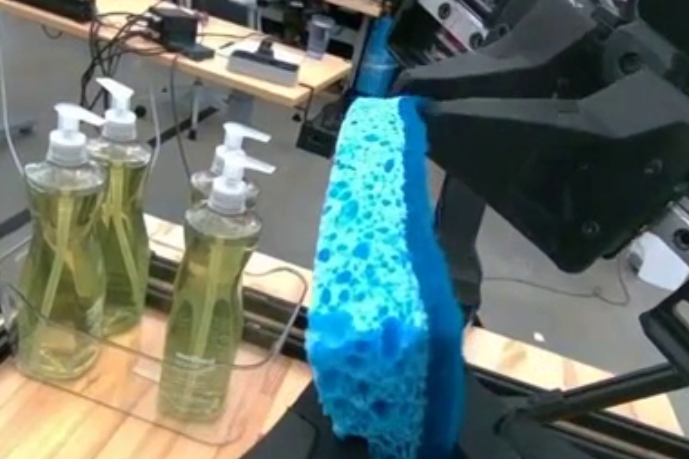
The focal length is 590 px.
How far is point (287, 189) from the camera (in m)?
3.037
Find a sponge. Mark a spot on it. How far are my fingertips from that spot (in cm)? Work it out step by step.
Where the fingertips would meet: at (385, 369), depth ≈ 11.0 cm
Sponge: at (372, 280), depth ≈ 7.1 cm
Forward = object depth - fingertip depth = 7.1 - 11.0 = -3.9 cm
Right of the fingertips ≈ -0.5 cm
Down from the fingertips ≈ -1.7 cm
Distance = sqrt(forward^2 + right^2 + down^2) = sqrt((-3.9)^2 + (-0.5)^2 + (-1.7)^2) = 4.3 cm
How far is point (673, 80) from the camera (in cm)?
18.6
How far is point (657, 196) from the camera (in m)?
0.166
